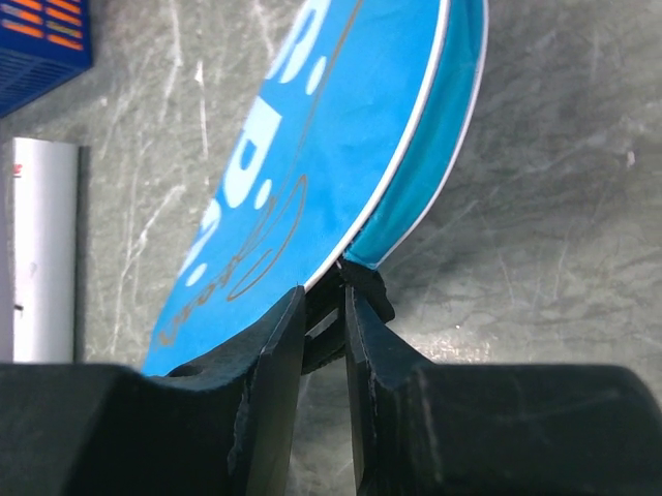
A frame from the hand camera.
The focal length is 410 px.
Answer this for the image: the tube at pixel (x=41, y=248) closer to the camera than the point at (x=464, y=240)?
No.

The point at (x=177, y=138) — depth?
0.418 m.

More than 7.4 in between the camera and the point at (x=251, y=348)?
No.

